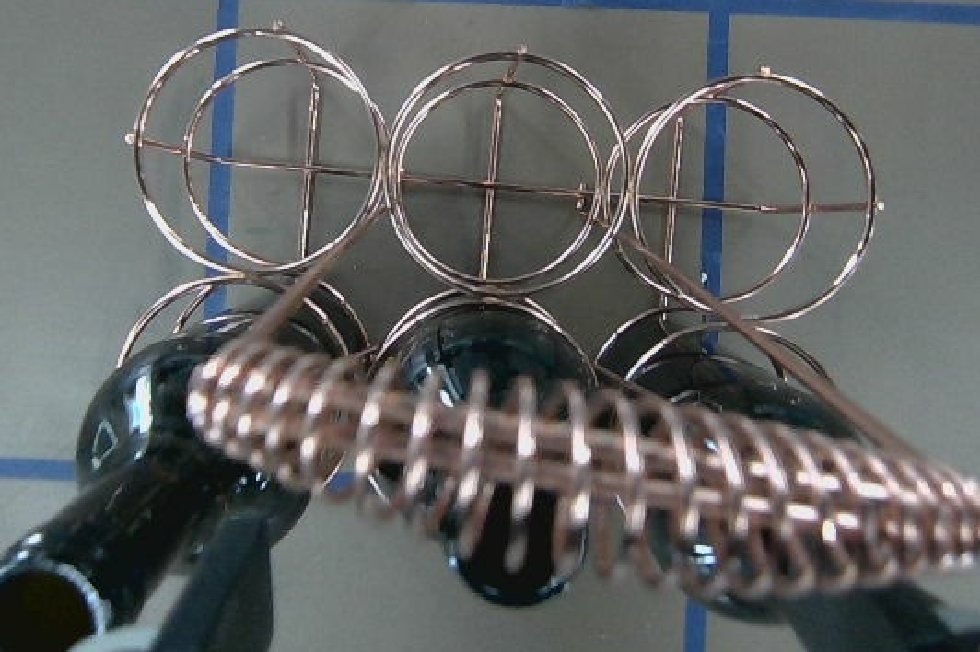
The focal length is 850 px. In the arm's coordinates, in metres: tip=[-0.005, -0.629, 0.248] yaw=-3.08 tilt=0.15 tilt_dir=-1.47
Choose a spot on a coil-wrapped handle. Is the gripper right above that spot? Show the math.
Coil-wrapped handle: pixel (606, 483)
Going straight down, the gripper lands at: (492, 364)
Error right in the picture ≈ 0.005 m
Error up in the picture ≈ 0.026 m, ignoring height (the point only appears below the landing spot because of the viewpoint)
Picture right, in the arm's axes = (cos(yaw), sin(yaw)) = (cos(-3.08), sin(-3.08)) = (-0.998, -0.062)
Picture up, in the arm's axes = (-sin(yaw), cos(yaw)) = (0.062, -0.998)
Move = error right · picture right + error up · picture up = 0.005 · (-0.998, -0.062) + 0.026 · (0.062, -0.998) = (-0.003, -0.026) m
Target = tip + move = (-0.005, -0.629) + (-0.003, -0.026) = (-0.008, -0.655) m
Length of the move = √((-0.003)² + (-0.026)²) = 0.026 m
Lined up (within 0.02 m)? 0.026 ≥ 0.02, so no
